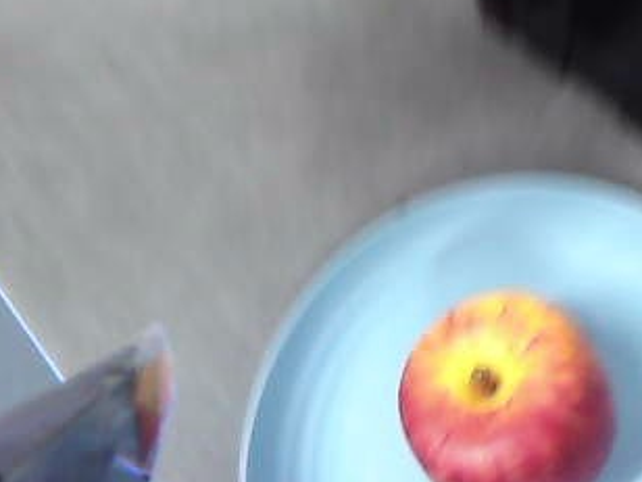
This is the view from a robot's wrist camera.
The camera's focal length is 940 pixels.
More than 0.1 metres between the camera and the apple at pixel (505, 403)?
Yes.

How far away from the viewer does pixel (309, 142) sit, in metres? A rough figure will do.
~0.43 metres.

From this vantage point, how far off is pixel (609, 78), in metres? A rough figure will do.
~0.38 metres.

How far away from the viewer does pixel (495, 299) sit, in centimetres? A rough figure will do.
~31 centimetres.

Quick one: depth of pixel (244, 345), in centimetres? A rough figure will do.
~40 centimetres.

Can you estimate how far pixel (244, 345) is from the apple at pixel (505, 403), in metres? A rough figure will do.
~0.14 metres.

